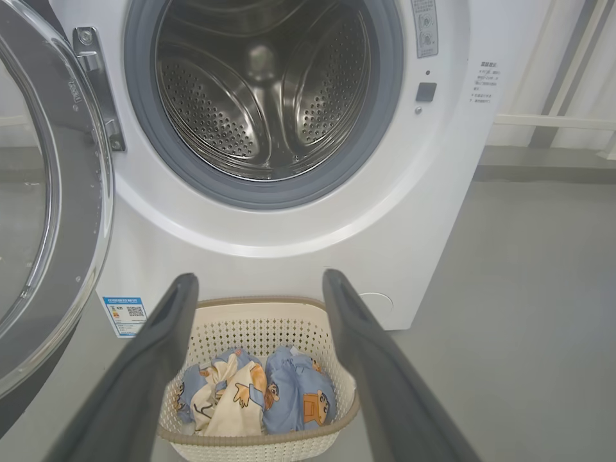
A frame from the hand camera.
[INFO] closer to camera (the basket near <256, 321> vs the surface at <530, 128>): The basket near <256, 321>
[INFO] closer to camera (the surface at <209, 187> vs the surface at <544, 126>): The surface at <209, 187>
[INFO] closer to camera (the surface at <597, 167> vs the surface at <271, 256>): The surface at <271, 256>
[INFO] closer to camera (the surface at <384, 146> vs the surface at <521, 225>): The surface at <384, 146>
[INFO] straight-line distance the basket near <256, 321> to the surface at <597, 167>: 156.7 centimeters
